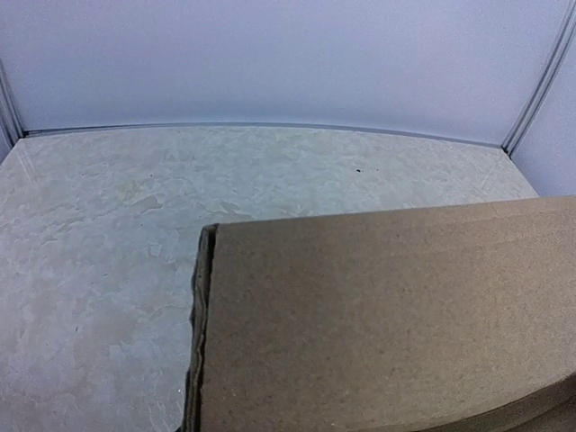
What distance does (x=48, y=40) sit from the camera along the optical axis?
0.379 metres

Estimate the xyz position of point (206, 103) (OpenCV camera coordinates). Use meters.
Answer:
(-0.152, -0.209, 0.549)

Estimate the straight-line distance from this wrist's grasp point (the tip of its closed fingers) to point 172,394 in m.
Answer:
0.220

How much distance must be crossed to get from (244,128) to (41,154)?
0.379 metres

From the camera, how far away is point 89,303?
29.2 centimetres

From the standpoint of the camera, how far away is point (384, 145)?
0.576 metres

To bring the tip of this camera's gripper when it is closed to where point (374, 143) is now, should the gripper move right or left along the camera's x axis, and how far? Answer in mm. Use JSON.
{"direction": "right", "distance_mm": 160}

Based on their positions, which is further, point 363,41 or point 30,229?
point 363,41

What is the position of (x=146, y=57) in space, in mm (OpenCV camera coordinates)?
(-243, -272, 458)

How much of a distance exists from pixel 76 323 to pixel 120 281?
0.235 feet

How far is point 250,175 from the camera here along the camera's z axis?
46.3 centimetres

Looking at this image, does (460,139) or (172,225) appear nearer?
(172,225)

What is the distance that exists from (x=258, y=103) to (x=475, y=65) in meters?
0.464

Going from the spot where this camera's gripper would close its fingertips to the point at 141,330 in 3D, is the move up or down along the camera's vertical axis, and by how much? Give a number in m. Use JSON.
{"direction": "down", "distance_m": 0.065}

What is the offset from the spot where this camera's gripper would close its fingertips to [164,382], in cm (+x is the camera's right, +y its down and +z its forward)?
(-11.8, 10.4, 16.1)

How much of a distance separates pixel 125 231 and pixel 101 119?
0.310 m

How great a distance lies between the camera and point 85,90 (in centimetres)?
47.3

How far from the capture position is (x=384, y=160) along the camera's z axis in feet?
1.765

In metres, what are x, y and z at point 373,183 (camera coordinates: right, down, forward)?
(0.135, -0.053, 0.492)

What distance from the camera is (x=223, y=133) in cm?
52.7

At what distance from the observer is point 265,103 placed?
1.867 feet

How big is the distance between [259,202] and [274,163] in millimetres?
89

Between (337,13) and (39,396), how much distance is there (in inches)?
25.90

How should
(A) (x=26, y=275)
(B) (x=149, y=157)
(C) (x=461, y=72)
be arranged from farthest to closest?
(C) (x=461, y=72) → (B) (x=149, y=157) → (A) (x=26, y=275)

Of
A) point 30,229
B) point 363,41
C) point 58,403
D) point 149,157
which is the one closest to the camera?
point 58,403

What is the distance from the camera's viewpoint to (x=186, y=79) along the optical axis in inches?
19.90

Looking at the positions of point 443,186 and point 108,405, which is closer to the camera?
point 108,405
